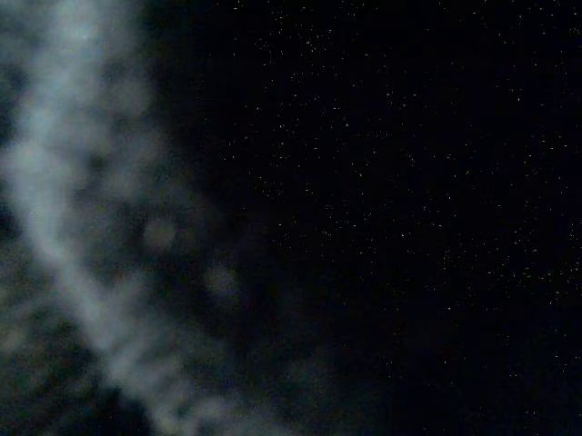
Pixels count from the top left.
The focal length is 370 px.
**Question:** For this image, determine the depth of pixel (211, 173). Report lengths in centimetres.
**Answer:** Around 4 cm.

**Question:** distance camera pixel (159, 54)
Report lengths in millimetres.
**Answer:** I'd say 32 mm.

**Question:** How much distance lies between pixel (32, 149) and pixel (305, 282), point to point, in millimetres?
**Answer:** My estimate is 31 mm.

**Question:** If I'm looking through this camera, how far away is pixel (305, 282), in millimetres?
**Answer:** It's about 39 mm away.

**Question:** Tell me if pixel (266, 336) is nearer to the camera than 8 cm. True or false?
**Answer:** true

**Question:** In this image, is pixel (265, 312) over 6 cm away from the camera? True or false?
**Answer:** false

